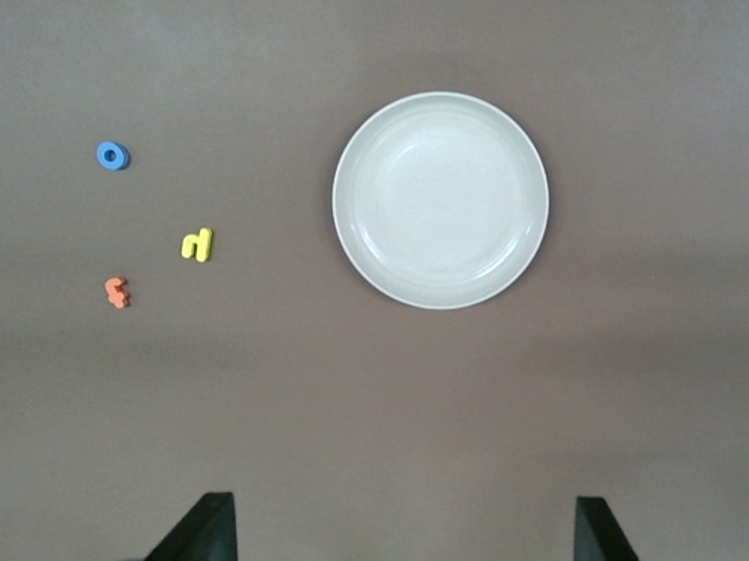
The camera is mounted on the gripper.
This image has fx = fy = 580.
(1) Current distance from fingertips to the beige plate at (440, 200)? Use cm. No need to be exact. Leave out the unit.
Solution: 41
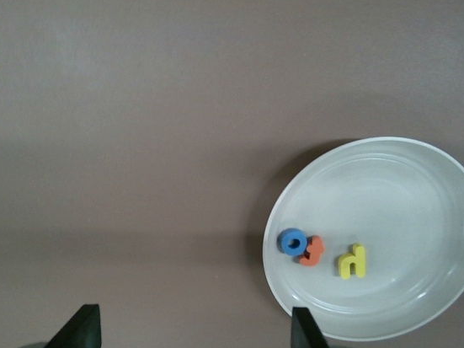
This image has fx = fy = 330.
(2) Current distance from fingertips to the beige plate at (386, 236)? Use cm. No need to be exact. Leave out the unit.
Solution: 22
